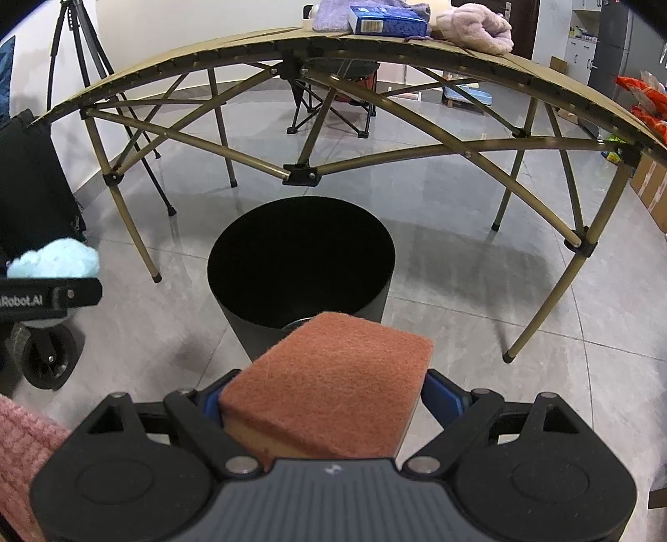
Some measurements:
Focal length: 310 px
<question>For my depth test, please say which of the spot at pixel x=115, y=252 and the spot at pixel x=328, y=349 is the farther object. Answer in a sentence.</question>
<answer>The spot at pixel x=115, y=252, it's more distant.</answer>
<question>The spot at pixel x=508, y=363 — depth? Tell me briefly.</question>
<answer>Maybe 55.1 centimeters.</answer>
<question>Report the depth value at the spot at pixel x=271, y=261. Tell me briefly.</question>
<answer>Roughly 47.0 centimeters.</answer>
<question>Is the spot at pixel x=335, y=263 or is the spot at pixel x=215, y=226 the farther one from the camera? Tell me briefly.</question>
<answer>Looks like the spot at pixel x=215, y=226.</answer>
